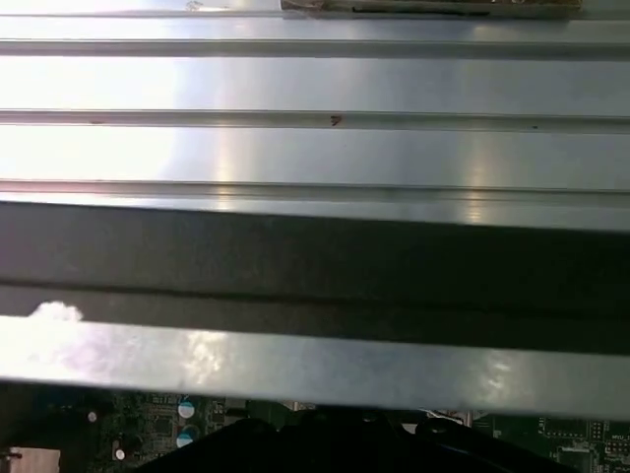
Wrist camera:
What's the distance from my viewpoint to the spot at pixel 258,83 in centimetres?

Maybe 21.4 centimetres.

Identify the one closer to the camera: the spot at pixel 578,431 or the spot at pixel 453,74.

Going with the spot at pixel 578,431.

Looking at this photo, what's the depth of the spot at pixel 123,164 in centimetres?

The depth is 21.0 centimetres.

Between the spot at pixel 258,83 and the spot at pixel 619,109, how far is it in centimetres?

It comes to 19.5 centimetres.

